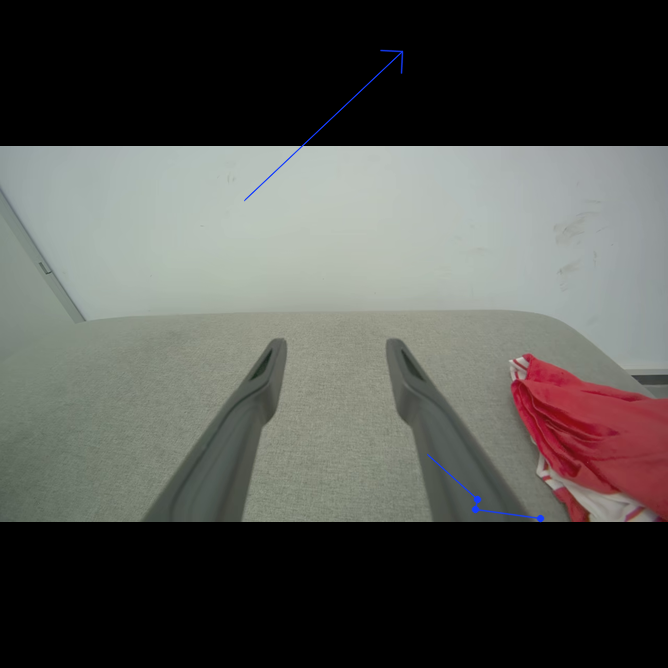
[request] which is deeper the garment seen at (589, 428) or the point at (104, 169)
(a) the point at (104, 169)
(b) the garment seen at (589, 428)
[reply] a
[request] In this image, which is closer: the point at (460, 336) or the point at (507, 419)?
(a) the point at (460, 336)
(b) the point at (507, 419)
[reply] b
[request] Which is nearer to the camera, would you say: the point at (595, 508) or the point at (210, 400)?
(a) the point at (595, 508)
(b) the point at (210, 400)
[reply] a
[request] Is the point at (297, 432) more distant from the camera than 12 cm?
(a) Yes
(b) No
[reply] a
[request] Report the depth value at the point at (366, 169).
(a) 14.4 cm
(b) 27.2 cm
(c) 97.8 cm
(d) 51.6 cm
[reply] d
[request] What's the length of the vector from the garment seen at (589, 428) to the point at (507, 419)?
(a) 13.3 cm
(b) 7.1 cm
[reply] b
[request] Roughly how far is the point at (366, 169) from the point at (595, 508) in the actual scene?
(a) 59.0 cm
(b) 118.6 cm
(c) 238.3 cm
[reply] a
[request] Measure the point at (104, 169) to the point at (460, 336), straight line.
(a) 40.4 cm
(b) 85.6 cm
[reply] b
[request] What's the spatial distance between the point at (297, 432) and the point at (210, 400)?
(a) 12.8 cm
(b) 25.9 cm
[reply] a
